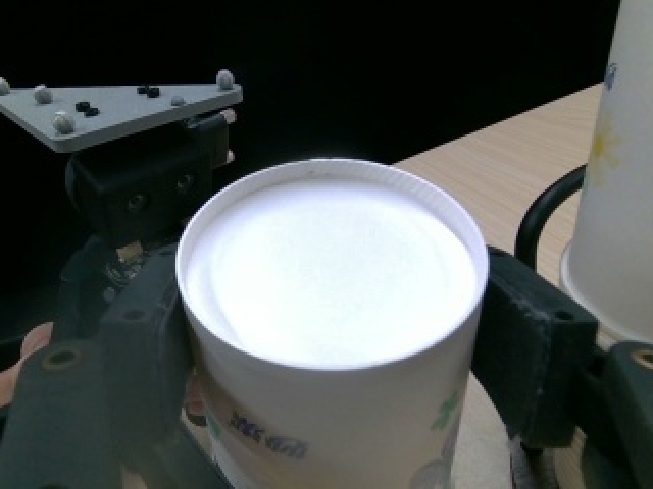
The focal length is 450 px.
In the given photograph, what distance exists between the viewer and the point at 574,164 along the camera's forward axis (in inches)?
15.93

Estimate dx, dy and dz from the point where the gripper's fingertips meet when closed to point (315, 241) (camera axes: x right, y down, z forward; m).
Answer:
(-0.001, -0.007, -0.026)

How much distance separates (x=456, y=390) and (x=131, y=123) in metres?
0.12

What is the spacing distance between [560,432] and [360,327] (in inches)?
1.57

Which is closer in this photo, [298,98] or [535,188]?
[535,188]

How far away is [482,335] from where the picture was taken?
9.1 centimetres

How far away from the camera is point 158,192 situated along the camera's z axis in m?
0.15

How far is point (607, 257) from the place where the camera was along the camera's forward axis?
0.391 ft

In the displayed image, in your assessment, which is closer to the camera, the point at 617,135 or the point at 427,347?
the point at 427,347

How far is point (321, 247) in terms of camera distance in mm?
86

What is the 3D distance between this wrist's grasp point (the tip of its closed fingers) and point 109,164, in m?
0.08

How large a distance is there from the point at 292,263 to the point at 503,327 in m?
0.04

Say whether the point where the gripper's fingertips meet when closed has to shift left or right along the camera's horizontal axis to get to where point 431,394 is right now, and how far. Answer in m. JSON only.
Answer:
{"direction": "right", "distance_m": 0.019}

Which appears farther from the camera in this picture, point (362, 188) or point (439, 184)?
point (439, 184)

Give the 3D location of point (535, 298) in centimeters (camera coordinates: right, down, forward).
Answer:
(3.6, 0.9, 8.1)

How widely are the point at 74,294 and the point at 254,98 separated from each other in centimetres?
55.5

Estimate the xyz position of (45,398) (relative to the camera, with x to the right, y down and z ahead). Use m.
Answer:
(-0.036, 0.020, 0.054)

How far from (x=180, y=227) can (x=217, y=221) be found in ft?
0.29

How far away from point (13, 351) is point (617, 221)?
412mm

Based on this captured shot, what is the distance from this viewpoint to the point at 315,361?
0.07 m

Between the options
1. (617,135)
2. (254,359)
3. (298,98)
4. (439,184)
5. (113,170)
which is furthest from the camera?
(298,98)

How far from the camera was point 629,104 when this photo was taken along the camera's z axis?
0.10 meters

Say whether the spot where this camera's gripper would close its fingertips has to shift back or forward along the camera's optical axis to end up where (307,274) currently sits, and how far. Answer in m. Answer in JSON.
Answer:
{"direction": "back", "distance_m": 0.031}

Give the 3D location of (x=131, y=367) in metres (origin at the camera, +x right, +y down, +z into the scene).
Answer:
(-0.030, 0.019, 0.067)

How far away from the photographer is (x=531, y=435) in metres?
0.08

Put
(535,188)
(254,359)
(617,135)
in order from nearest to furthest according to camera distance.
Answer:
(254,359) → (617,135) → (535,188)

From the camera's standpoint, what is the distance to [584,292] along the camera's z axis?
130 millimetres
